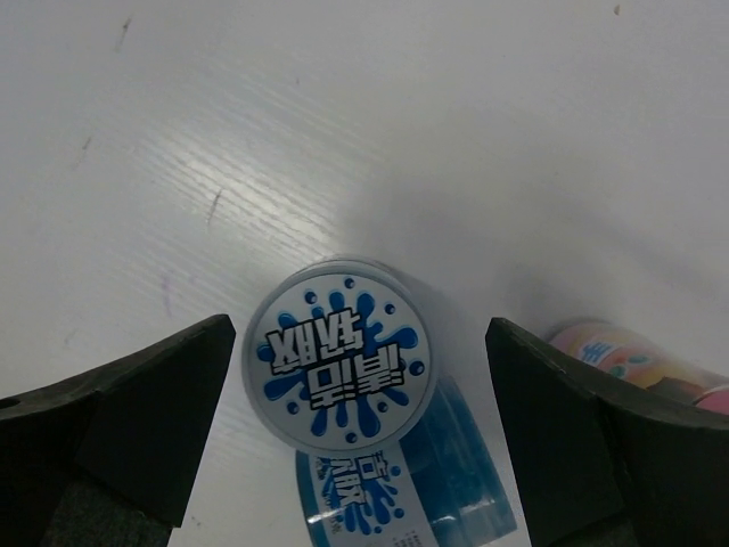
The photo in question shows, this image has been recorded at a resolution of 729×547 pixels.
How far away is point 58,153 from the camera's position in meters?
0.20

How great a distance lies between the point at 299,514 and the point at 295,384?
0.11 meters

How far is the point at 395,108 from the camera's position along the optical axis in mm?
206

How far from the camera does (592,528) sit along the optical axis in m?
0.08

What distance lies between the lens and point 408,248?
0.21 meters

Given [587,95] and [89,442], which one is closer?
[89,442]

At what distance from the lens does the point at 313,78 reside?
20.3cm

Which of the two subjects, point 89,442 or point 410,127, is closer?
point 89,442

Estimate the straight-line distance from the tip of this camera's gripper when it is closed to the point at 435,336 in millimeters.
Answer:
74

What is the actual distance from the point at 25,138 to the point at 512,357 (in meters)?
0.23

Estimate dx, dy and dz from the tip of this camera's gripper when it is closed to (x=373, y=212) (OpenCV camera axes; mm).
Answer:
(5, -46, 59)

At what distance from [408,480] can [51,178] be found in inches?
7.92

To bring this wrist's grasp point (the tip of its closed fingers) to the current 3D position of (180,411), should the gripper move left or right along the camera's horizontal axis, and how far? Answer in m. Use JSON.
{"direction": "left", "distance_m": 0.044}

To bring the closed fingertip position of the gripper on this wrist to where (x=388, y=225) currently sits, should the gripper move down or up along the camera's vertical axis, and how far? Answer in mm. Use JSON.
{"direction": "up", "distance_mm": 40}

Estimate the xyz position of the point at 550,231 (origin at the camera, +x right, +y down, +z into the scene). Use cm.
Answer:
(8.4, -1.8, 21.2)

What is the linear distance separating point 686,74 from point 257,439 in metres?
0.27

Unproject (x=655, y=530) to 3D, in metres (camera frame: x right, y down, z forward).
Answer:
(0.041, 0.038, 0.064)

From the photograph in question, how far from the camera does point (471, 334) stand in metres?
0.21

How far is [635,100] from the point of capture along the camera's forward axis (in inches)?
8.28

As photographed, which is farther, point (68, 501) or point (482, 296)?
point (482, 296)

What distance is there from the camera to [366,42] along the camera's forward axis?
203 mm

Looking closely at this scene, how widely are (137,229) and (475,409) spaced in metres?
0.18

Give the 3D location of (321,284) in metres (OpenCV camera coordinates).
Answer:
(-0.017, 0.004, 0.142)

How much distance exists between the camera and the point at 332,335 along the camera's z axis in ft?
0.47

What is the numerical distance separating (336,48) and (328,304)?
0.13 m
